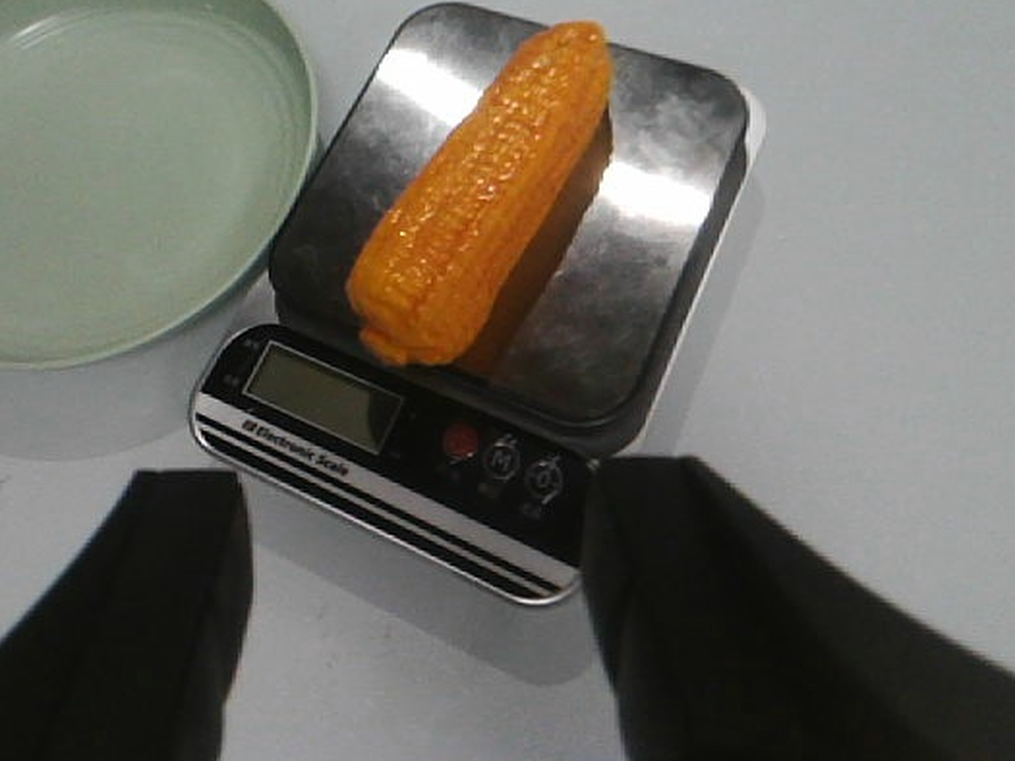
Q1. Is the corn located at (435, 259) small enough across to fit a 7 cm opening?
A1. yes

